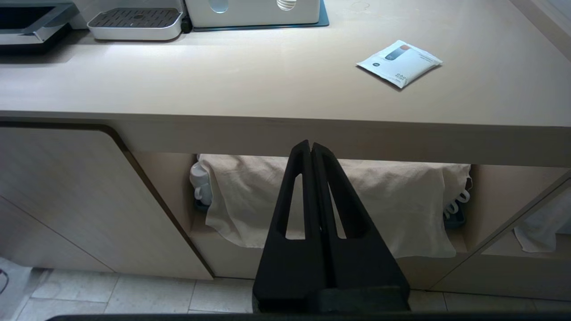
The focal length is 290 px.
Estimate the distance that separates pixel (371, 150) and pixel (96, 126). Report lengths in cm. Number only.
46.9
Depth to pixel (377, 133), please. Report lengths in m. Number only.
0.450
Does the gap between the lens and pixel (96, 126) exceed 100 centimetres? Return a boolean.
false
